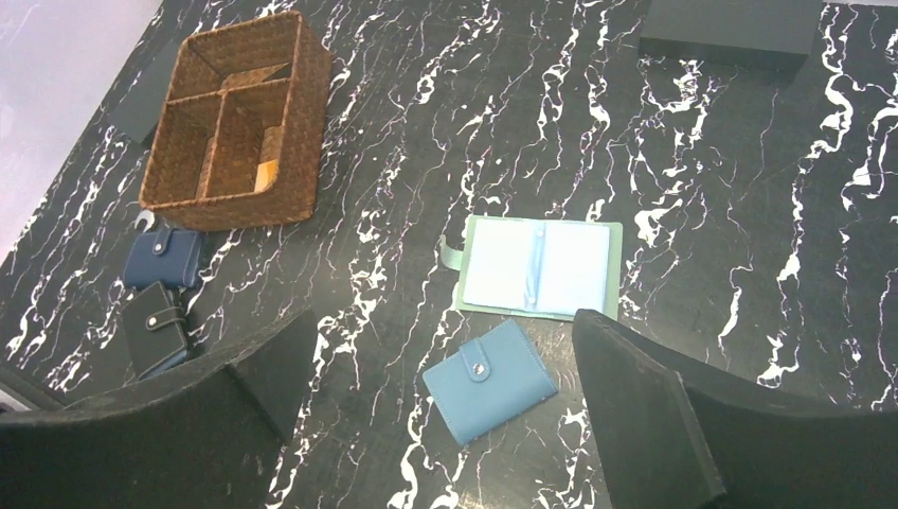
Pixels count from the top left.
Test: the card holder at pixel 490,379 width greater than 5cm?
Yes.
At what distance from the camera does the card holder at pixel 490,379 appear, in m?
0.425m.
